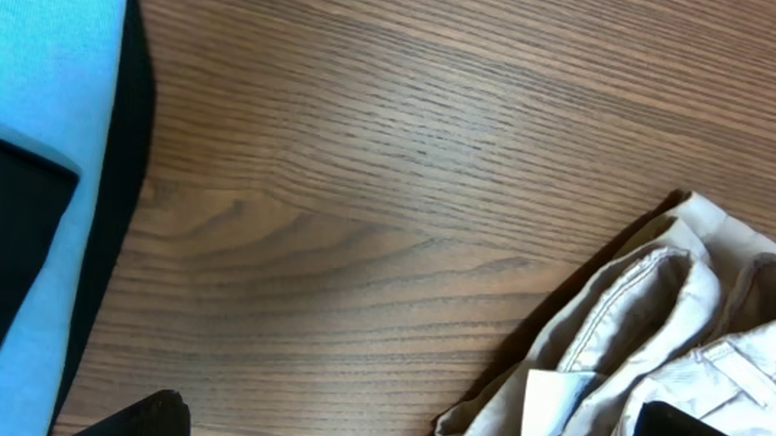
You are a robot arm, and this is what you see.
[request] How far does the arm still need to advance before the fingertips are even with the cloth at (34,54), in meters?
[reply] That'd be 0.12 m.
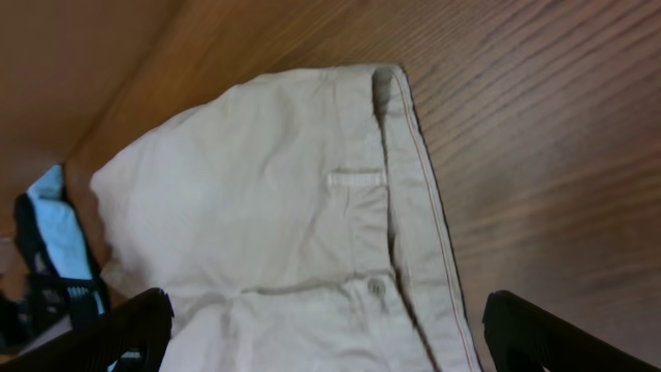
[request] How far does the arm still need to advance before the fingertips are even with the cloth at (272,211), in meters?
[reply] That'd be 0.25 m.
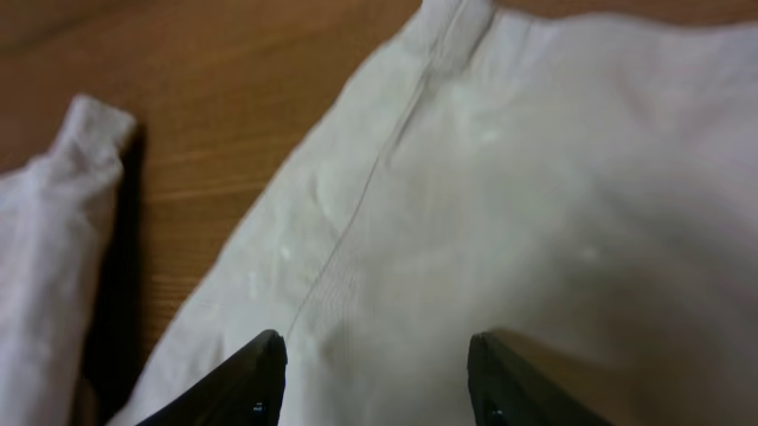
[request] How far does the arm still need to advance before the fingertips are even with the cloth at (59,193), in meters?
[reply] That'd be 0.10 m.
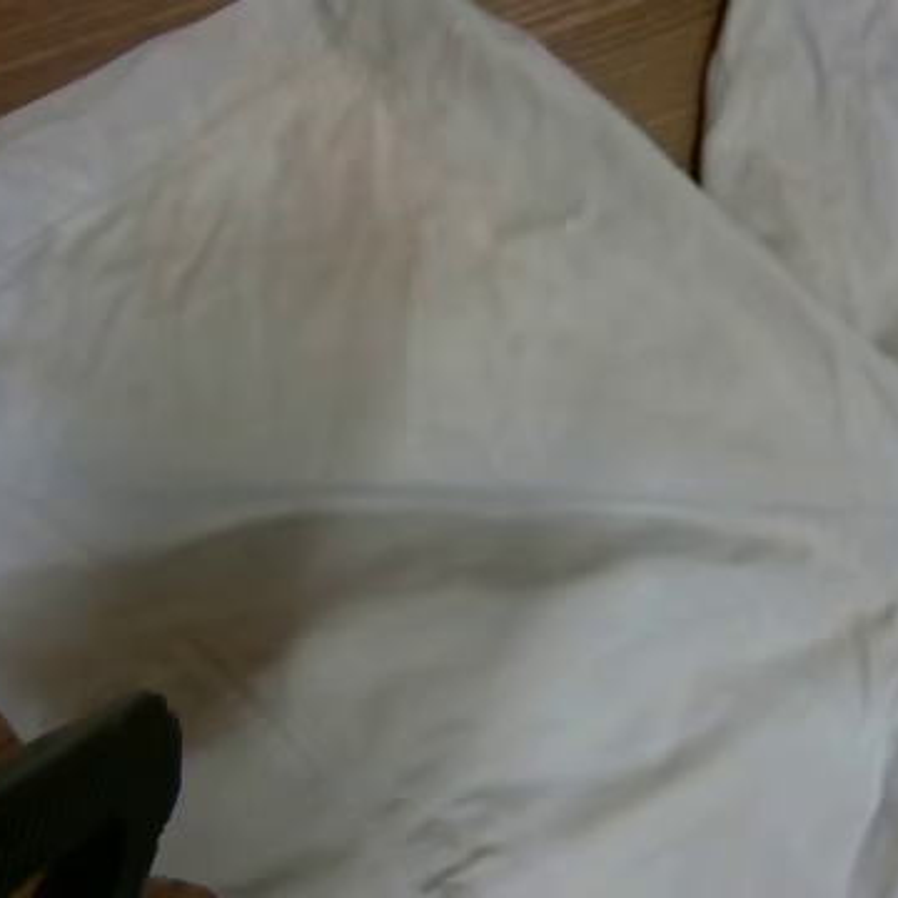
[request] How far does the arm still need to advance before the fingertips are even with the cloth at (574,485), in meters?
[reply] That'd be 0.19 m.
